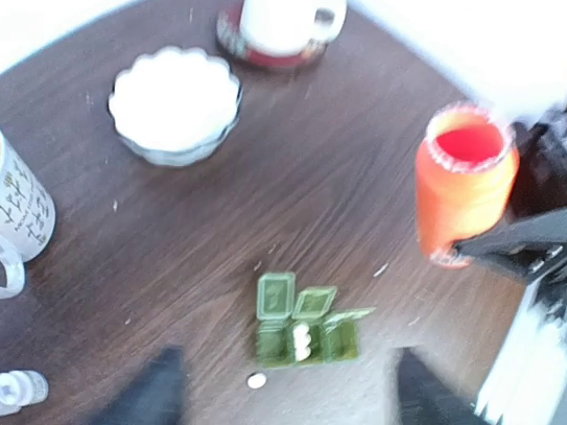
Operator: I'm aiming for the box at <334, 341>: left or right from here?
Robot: right
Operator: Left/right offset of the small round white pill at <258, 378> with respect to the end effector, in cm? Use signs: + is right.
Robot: -2.7
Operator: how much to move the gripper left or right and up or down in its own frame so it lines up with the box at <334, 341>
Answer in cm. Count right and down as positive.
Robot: [4.0, 16.1]
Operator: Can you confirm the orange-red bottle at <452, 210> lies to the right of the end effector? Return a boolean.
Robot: True
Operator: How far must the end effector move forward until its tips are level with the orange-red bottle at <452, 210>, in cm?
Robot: 7.9
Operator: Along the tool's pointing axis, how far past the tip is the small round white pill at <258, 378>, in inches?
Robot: 4.6
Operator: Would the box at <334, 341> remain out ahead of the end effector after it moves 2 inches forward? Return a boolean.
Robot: True
